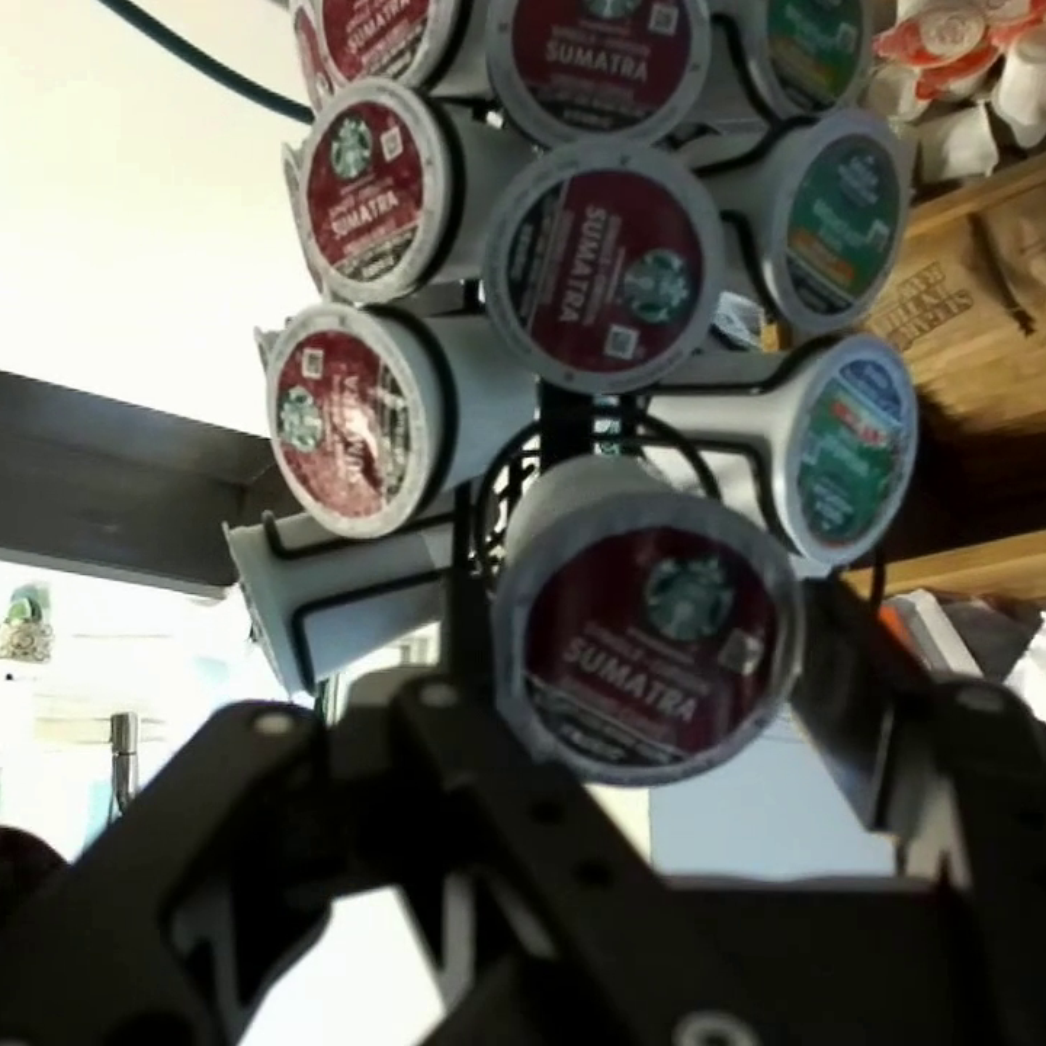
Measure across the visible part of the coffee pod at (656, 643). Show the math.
Real size ≈ 4.7 cm
Opposite edges: (498, 574), (784, 699)
Size in pixels = √((784 - 498)² + (699 - 574)²) = 312 px
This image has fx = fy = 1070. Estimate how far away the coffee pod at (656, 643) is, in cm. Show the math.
Distance = focal length · real size / size in pixels = 1070 · 4.7 / 312 = 16.1 cm
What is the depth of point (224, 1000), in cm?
9.9
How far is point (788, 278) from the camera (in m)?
0.238
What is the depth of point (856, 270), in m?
0.251
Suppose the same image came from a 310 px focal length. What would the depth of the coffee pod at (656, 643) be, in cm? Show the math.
Distance = focal length · real size / size in pixels = 310 · 4.7 / 312 = 4.7 cm
